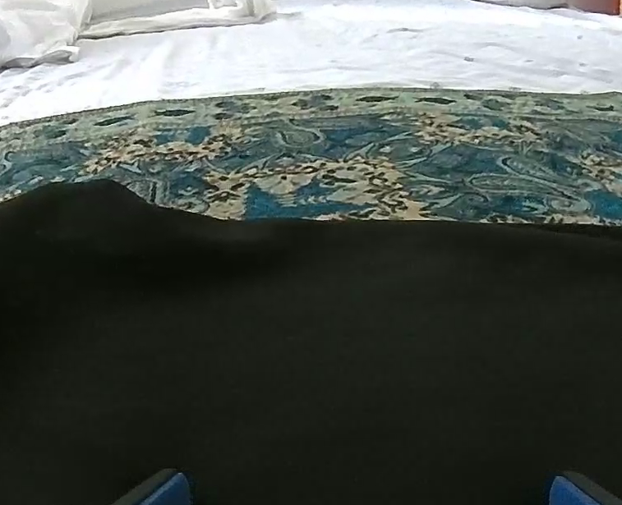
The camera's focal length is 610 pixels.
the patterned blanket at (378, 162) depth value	37 cm.
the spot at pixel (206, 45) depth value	84 cm.
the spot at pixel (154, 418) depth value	17 cm.
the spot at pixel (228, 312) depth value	21 cm.
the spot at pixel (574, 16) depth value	132 cm.
